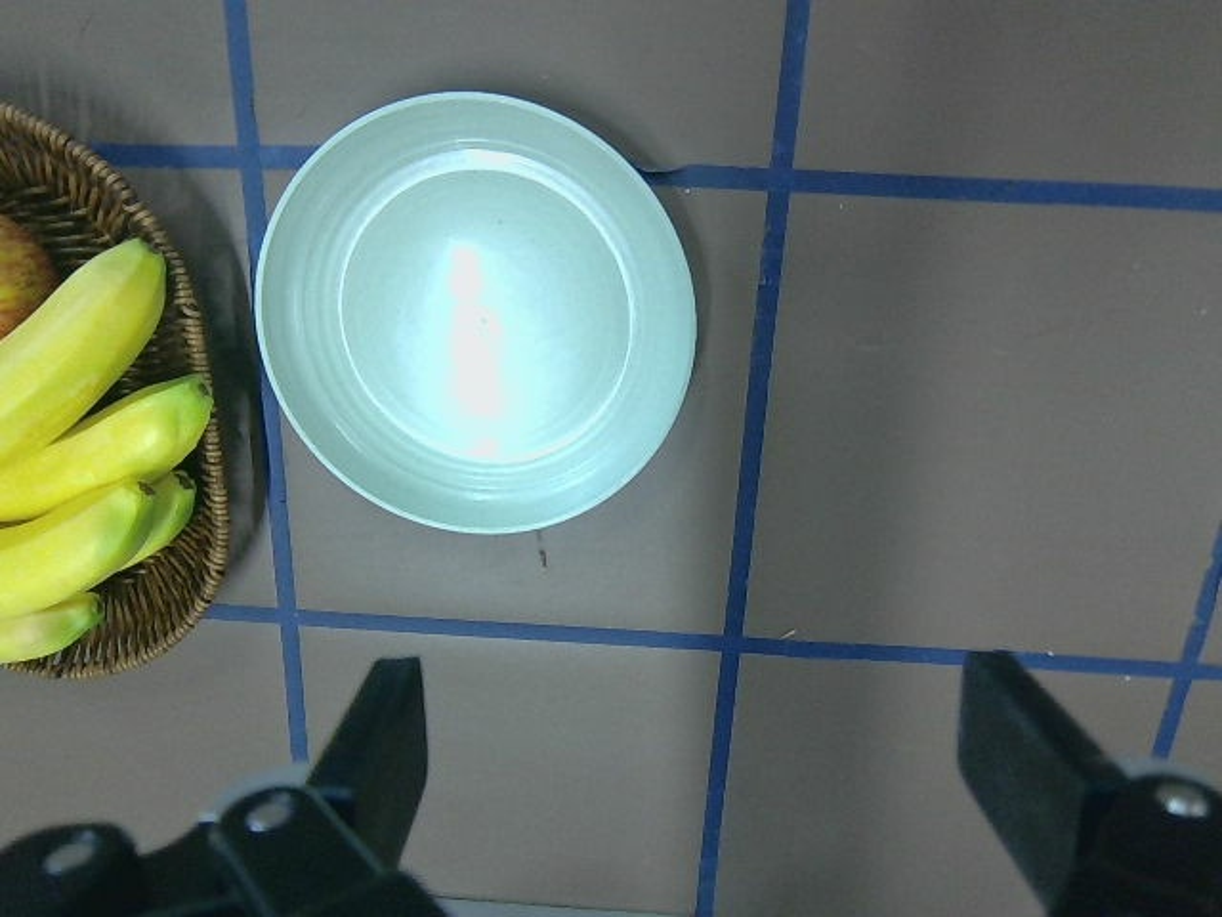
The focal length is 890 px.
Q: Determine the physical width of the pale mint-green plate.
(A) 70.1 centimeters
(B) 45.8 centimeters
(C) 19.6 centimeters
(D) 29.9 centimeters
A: C
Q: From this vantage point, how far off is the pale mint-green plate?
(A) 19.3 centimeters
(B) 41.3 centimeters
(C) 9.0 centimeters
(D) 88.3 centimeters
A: B
